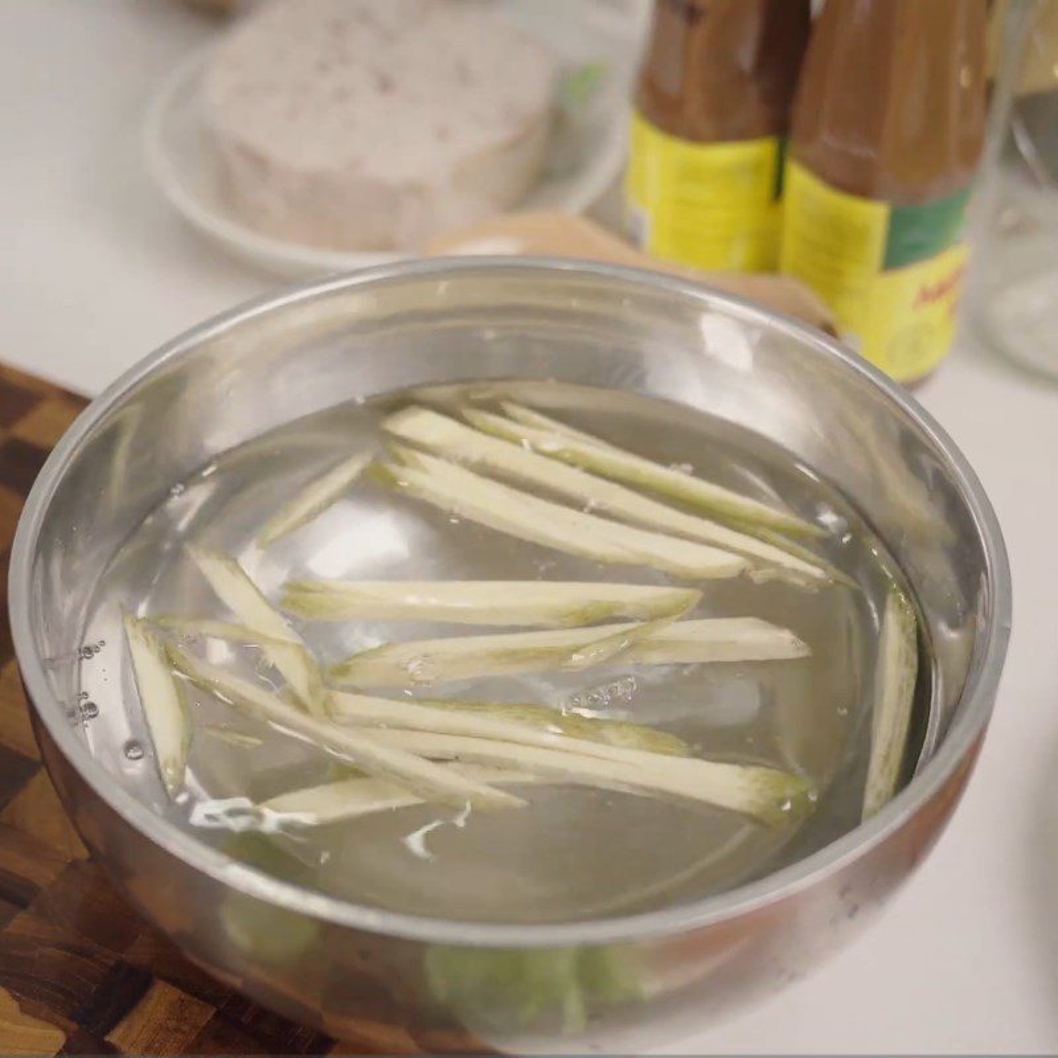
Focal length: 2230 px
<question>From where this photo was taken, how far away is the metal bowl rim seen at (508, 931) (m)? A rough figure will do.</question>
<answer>0.47 m or so.</answer>
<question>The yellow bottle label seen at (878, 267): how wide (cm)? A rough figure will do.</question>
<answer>6 cm</answer>
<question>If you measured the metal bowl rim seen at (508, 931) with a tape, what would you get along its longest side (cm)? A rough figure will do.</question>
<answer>I make the metal bowl rim seen at (508, 931) about 22 cm.</answer>
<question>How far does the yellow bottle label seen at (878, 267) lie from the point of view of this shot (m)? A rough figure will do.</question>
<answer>Looks like 0.70 m.</answer>
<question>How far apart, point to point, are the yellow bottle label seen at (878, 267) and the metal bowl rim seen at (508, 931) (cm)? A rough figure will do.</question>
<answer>Around 31 cm.</answer>
